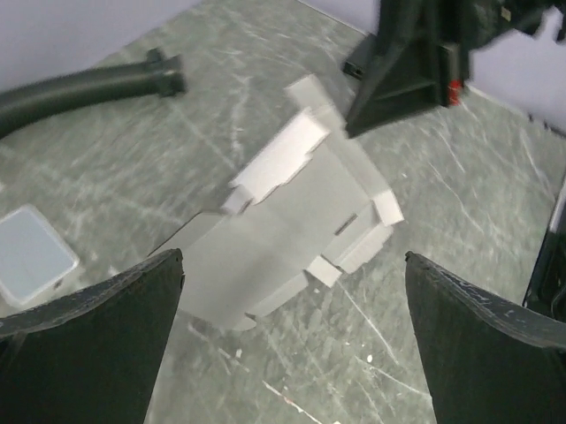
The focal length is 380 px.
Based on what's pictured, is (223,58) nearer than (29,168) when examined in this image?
No

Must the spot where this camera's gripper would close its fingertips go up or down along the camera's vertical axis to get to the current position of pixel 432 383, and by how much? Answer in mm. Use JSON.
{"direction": "down", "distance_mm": 34}

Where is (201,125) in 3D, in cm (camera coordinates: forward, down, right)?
(56.6, -12.6, -11.8)

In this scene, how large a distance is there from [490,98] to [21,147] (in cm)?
73.8

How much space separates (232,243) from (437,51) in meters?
0.219

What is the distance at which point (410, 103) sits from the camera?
31.1 centimetres

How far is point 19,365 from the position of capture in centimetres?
6.8

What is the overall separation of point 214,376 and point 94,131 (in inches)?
14.62

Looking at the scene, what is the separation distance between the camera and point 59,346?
0.079m

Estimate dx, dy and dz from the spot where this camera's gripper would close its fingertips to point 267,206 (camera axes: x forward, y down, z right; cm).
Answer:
(15.5, -2.3, -1.6)

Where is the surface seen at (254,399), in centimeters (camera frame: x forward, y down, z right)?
(38.5, 19.0, -2.8)

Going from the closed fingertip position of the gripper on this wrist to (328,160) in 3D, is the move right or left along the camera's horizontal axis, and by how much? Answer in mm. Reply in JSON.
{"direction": "right", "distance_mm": 33}

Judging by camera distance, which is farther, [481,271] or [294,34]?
[294,34]

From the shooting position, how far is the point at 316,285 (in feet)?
1.485

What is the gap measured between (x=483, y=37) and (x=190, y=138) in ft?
1.292

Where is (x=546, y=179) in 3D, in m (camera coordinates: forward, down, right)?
(0.570, -0.051, 0.414)

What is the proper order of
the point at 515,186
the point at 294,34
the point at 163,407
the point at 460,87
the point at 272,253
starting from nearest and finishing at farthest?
the point at 460,87
the point at 272,253
the point at 163,407
the point at 515,186
the point at 294,34

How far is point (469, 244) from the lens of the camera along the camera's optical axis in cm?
49.8

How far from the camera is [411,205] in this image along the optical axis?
1.716ft

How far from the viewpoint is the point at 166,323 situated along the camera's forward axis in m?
0.136

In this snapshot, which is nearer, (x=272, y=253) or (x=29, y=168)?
(x=272, y=253)

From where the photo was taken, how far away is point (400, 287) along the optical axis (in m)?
0.459

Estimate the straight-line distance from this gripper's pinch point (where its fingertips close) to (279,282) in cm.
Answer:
22.7

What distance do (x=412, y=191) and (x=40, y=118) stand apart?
52.7 cm

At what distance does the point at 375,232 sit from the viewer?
0.366m

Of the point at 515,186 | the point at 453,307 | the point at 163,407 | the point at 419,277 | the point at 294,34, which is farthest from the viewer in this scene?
the point at 294,34

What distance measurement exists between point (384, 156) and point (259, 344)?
32.5 cm
